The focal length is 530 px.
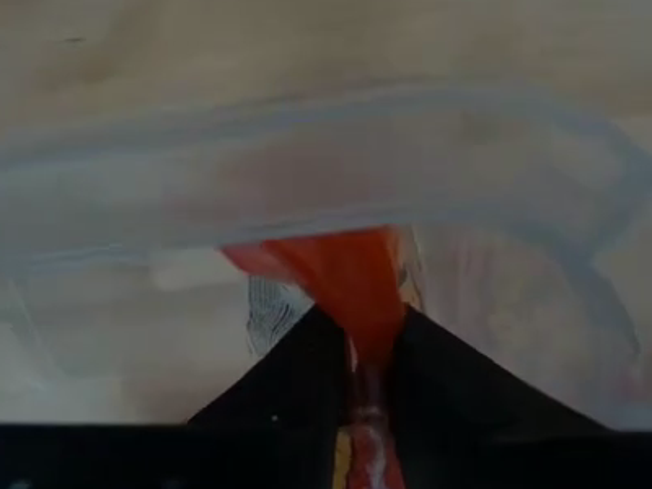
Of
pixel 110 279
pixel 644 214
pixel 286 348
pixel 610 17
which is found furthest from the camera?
pixel 110 279

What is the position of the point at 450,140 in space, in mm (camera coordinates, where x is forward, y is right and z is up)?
(196, 46, 39)

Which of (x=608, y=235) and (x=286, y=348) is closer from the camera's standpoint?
(x=286, y=348)

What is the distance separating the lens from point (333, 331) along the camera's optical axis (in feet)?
0.289

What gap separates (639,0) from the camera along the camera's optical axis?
0.172 metres

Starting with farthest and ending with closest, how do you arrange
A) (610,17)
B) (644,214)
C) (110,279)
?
(110,279) → (644,214) → (610,17)

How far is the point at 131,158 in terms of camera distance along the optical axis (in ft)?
0.680

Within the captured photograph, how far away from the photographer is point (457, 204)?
208 mm

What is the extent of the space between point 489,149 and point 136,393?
20.4 centimetres

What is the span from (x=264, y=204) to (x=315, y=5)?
0.077 m

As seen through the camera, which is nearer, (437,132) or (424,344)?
(424,344)

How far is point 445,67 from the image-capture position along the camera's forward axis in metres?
0.185

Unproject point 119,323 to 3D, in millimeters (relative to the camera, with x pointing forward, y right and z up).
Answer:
(245, -96, -37)

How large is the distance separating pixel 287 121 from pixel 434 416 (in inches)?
5.67

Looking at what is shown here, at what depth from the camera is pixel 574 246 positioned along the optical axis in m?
0.214

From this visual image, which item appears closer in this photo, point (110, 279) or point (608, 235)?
point (608, 235)

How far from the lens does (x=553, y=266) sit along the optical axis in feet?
0.718

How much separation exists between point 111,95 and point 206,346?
11.9 cm

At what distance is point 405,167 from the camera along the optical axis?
0.663 ft

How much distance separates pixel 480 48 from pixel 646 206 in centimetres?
9.1

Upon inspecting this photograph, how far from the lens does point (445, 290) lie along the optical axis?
0.743 ft

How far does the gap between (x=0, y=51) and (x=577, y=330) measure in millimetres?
258

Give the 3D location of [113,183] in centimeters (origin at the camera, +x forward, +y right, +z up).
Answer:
(21.2, -8.6, 2.5)
